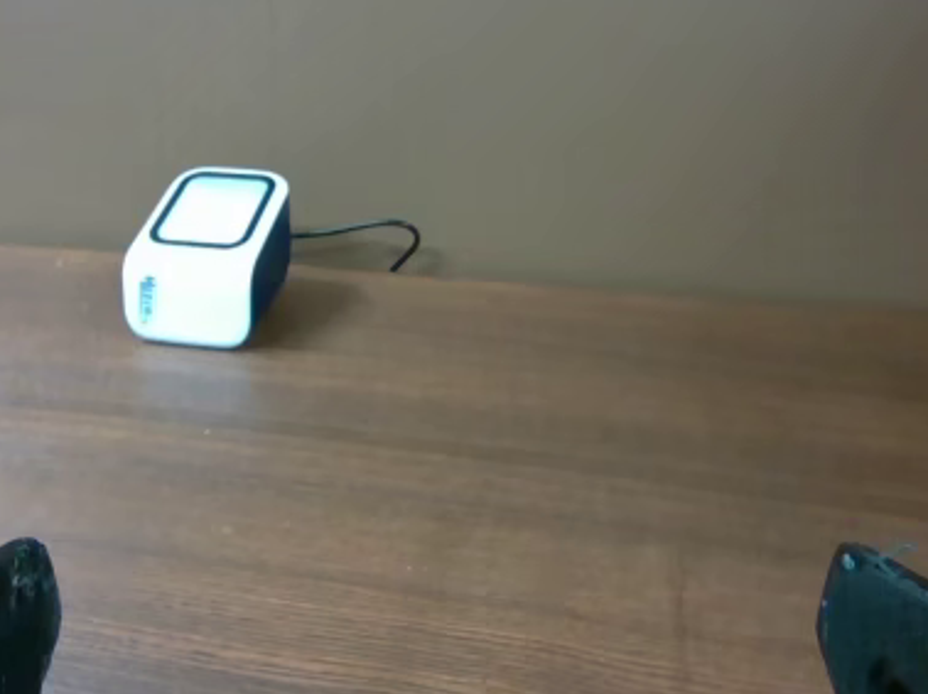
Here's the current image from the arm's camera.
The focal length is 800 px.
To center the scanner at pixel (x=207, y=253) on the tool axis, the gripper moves 15cm to the left and 12cm down.
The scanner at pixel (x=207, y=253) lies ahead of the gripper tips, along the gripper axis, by 41cm.
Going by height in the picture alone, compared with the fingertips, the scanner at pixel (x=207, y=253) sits higher.
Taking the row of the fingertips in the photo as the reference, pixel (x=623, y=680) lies below it.
